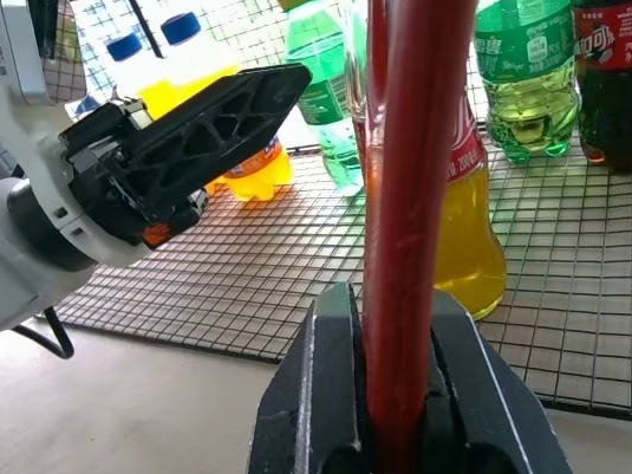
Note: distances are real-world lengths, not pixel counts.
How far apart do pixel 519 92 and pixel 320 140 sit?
14.2 cm

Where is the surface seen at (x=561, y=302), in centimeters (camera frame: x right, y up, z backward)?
(11.9, -3.1, -22.1)

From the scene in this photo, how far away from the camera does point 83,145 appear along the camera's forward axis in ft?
0.62

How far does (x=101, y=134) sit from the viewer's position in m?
0.19

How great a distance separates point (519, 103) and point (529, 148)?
0.04 metres

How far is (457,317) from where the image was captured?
0.08 meters

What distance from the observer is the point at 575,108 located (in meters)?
0.30

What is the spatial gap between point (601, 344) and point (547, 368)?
0.03 metres

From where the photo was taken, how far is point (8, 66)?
170 mm

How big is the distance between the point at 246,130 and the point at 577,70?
209 mm

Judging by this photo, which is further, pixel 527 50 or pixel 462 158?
pixel 527 50

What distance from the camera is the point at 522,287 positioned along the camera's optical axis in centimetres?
23.7

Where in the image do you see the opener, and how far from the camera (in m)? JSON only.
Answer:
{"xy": [409, 148], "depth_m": 0.051}

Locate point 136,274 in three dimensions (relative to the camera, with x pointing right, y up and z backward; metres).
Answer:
(-0.154, -0.033, -0.401)

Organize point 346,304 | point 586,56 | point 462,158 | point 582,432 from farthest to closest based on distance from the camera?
point 586,56 → point 462,158 → point 582,432 → point 346,304

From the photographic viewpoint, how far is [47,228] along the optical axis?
0.640ft

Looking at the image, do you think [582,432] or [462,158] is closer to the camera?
[582,432]

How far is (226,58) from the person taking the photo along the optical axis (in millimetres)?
383
